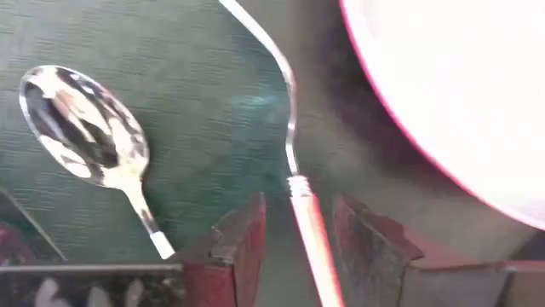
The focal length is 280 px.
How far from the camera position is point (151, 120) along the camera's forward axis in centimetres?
12.6

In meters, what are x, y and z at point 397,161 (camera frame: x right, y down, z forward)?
(0.062, 0.003, 0.140)

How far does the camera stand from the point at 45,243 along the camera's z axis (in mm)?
124

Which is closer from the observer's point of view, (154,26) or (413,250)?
(413,250)

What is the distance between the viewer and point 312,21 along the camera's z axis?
5.15 inches

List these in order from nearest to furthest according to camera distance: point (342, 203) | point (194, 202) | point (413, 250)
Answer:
point (413, 250)
point (342, 203)
point (194, 202)

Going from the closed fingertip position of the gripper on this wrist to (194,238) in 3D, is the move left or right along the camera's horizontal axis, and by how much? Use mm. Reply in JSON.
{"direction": "left", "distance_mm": 49}

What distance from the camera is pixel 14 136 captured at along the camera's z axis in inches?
4.72

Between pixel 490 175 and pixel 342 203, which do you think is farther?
pixel 490 175

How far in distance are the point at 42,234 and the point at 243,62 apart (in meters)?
0.121

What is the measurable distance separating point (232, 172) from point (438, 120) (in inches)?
4.12

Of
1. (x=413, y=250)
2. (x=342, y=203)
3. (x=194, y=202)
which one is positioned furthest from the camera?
(x=194, y=202)

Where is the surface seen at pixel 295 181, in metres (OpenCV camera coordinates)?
(0.010, 0.012, 0.129)

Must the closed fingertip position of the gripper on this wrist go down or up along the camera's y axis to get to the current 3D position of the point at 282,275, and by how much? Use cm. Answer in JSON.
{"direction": "down", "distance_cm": 4.1}

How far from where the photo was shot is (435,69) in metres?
0.136

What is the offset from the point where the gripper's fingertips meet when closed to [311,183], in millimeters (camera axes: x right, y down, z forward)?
(8, -6, 26)

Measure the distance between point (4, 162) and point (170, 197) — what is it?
73 millimetres

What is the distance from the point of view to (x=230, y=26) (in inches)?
4.99

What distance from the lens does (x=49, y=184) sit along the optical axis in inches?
4.83

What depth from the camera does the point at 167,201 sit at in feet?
0.424

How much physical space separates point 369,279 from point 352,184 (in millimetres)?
69

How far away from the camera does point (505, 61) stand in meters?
0.141

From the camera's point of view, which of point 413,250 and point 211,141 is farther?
point 211,141

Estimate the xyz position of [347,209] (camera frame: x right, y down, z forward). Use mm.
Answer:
(23, 17, 89)

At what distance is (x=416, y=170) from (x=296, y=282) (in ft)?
0.276

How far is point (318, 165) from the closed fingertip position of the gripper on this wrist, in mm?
32

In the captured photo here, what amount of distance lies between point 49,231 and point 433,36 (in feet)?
0.668
